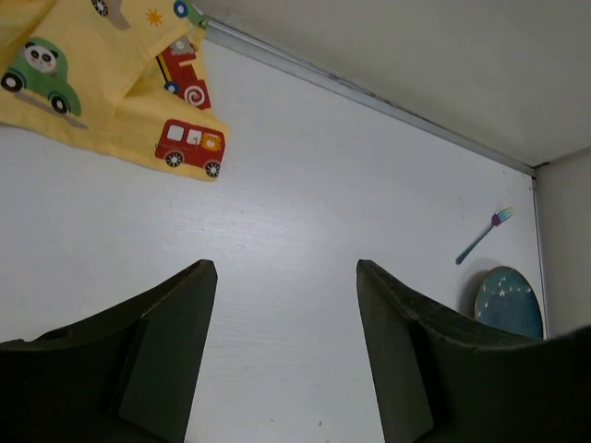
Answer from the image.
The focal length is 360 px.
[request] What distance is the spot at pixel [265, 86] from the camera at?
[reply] 51.4 cm
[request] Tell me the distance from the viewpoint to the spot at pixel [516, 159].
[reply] 83.9 cm
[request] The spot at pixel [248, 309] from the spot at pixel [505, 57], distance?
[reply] 52.5 cm
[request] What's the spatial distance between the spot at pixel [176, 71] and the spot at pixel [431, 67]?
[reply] 38.7 cm
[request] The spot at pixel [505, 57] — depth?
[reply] 53.9 cm
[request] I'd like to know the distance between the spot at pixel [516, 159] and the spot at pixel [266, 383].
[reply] 76.6 cm
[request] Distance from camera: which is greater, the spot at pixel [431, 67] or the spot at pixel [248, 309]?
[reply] the spot at pixel [431, 67]
